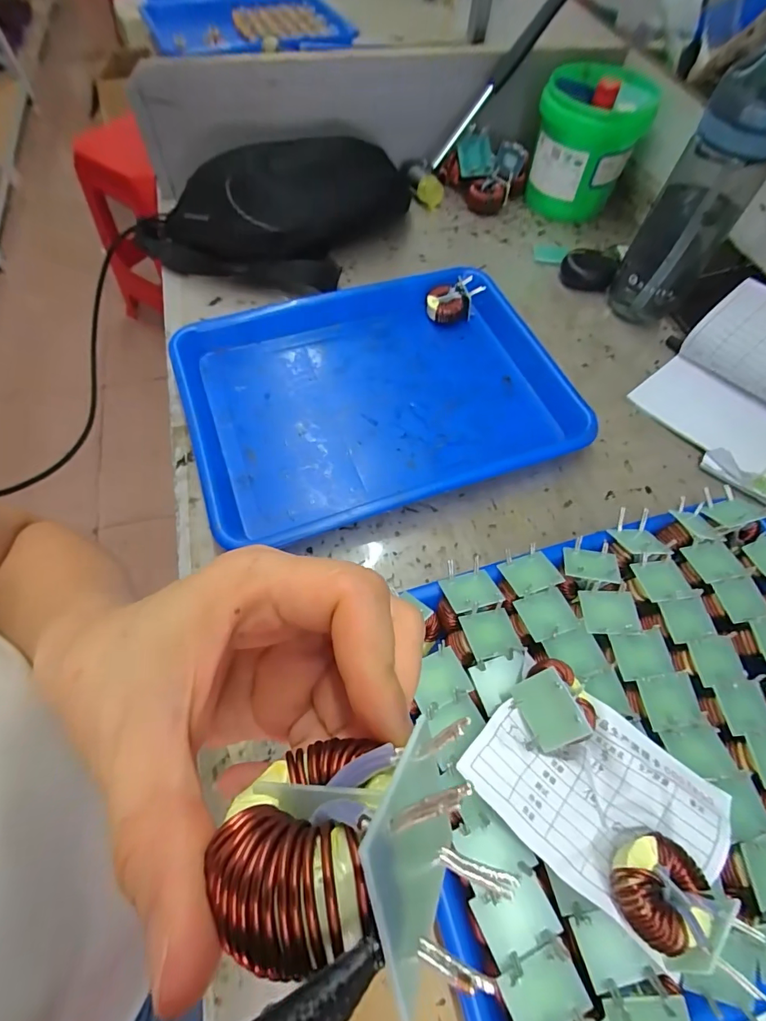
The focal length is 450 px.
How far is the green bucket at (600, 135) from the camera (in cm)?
56.1
